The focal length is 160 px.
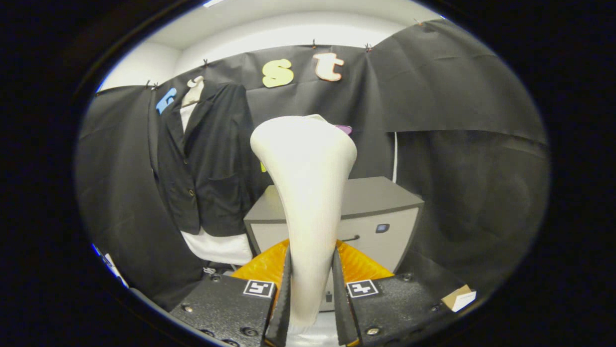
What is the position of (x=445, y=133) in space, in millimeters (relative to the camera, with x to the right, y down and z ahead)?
(602, -208, 485)

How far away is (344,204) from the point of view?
0.47 metres

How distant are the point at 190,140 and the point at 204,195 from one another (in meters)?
0.22

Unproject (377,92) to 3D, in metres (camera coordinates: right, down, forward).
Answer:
(0.421, -0.582, 0.804)

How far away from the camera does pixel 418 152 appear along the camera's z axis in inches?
27.42

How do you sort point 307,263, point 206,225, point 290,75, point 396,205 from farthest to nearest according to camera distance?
point 290,75 → point 206,225 → point 396,205 → point 307,263

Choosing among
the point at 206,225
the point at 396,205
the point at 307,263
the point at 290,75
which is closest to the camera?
the point at 307,263

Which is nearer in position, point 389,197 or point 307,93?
point 389,197

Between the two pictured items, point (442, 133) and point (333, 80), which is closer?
point (442, 133)

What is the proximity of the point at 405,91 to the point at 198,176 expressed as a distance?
989mm

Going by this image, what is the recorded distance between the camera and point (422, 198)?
2.296 feet

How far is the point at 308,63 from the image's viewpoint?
78.3cm

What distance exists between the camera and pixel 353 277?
2.86 inches

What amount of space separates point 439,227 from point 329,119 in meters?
0.93

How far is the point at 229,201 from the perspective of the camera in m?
0.48

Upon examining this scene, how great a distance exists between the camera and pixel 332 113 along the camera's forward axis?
0.88 meters

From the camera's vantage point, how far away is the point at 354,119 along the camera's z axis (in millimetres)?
896

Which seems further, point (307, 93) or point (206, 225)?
point (307, 93)

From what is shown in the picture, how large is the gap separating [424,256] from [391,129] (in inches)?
35.51

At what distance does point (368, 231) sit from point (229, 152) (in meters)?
0.51

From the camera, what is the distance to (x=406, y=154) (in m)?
0.79

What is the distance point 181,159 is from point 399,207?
73.7 centimetres

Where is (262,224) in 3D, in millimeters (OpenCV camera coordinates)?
(-127, 159, 410)
